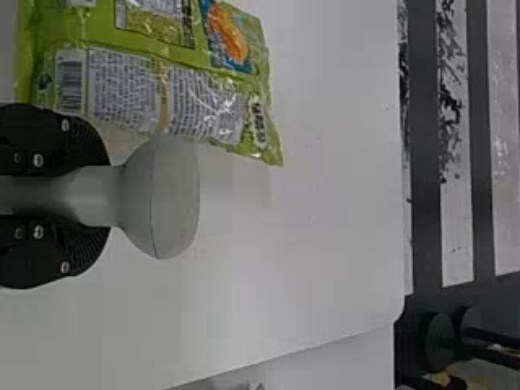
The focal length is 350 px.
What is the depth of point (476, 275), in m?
2.32
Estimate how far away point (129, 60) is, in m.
0.26
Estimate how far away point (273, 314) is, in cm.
39.9
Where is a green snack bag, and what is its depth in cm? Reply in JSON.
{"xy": [148, 67], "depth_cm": 26.2}
